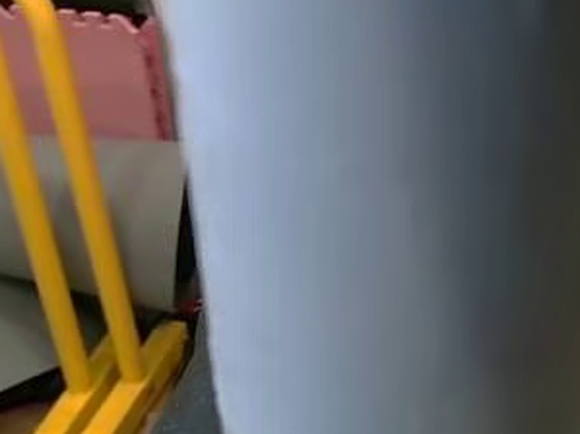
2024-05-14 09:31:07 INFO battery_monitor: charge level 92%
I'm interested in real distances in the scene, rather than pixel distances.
How much is the distance from the spot at column 132, row 254 to the spot at column 216, row 39?
=> 979 mm
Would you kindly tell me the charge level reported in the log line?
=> 92%
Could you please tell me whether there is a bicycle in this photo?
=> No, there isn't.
Is the spot at column 315, row 155 nearer than 85 mm to the camera or not? Yes or no?
=> yes
Judging from the image, how far is the spot at column 460, row 175 from the spot at column 315, row 155?
=> 11 mm
the spot at column 460, row 175 further than 100 mm from cam
Yes or no?
=> no
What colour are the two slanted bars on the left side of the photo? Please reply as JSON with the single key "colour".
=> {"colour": "yellow"}
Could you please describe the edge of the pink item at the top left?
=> It has a notched edge with interlocking-style tabs, like a puzzle mat.
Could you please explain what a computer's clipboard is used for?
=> It temporarily holds copied or cut data so that it can be pasted elsewhere.
